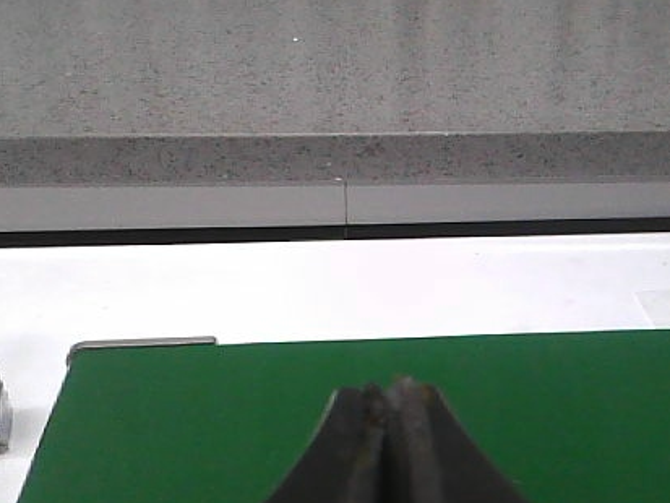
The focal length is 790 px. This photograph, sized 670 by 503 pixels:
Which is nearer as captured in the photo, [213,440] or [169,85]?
[213,440]

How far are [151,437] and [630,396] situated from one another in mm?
238

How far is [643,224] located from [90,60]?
0.484 meters

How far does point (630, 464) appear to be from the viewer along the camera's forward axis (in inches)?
14.27

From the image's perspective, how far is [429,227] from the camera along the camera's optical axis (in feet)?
2.102

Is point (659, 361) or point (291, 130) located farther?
point (291, 130)

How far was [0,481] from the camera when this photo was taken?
456mm

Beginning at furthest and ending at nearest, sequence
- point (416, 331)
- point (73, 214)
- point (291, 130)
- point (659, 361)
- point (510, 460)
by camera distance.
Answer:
point (73, 214)
point (291, 130)
point (416, 331)
point (659, 361)
point (510, 460)

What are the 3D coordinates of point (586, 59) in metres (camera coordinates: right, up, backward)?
(0.222, 0.169, -0.692)

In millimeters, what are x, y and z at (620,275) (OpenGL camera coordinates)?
(218, -18, -595)

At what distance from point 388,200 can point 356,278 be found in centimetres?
7.1

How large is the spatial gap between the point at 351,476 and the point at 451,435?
0.61 inches

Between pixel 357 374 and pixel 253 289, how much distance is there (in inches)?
7.46

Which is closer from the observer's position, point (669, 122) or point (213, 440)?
point (213, 440)

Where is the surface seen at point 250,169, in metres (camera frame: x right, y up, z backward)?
(-0.063, 0.061, -0.600)

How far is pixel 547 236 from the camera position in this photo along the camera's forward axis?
0.639 metres

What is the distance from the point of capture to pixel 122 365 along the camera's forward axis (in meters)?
0.429

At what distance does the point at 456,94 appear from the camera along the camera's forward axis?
634 millimetres

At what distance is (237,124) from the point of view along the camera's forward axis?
59.5 centimetres

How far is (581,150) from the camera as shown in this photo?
0.588 m

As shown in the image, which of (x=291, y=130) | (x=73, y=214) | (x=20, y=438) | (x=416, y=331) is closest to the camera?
(x=20, y=438)

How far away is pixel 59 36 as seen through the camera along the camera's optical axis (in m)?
0.743

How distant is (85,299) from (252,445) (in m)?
0.253
